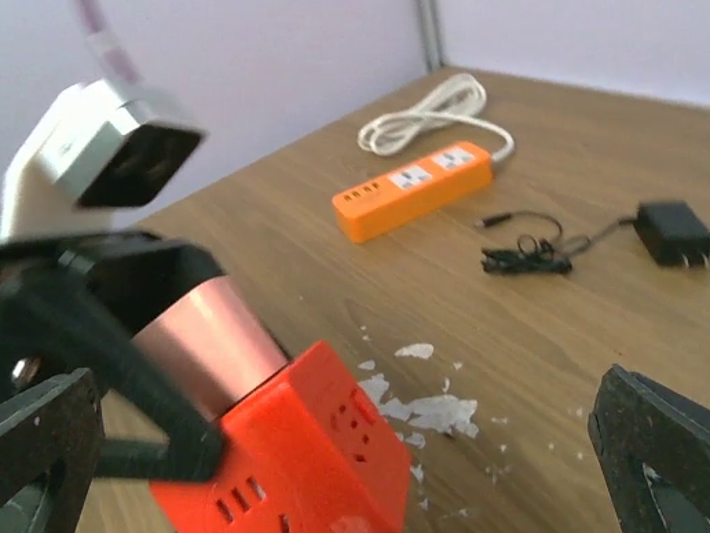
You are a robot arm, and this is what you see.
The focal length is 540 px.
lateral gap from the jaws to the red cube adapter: Left by 10 millimeters
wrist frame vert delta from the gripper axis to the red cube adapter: Down by 65 millimeters
